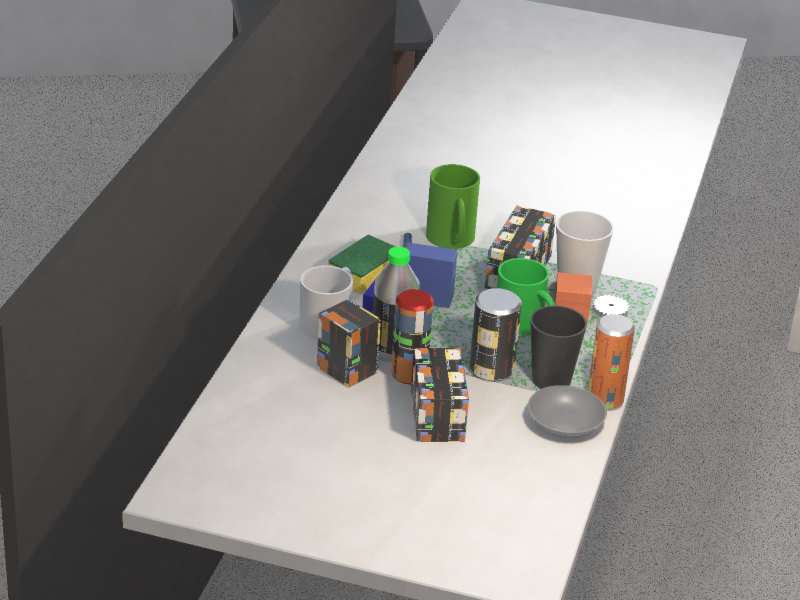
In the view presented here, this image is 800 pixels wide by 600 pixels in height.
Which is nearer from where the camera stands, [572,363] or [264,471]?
[264,471]

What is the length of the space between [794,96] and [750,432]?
1.570 meters

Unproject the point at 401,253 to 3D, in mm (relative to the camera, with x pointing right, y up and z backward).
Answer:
(2, 66, -2712)

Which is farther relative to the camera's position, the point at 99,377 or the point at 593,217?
the point at 593,217

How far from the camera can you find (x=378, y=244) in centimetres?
298.2

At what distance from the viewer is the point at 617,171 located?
10.801 ft

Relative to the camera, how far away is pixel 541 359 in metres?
2.714

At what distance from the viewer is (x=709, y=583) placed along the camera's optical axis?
3545mm

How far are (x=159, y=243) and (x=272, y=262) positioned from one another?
621 millimetres

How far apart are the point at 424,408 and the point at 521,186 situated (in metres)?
0.739

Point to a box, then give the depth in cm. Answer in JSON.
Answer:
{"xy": [434, 271], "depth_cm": 287.8}

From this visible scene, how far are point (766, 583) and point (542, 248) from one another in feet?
3.159

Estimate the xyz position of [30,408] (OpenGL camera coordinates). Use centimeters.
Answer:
(-48.2, -14.2, -249.5)

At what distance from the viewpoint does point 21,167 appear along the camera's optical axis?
15.339ft

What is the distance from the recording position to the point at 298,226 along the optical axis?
140.77 inches

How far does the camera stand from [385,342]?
9.071 feet

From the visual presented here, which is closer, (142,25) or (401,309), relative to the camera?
(401,309)

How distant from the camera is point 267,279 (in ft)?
11.307
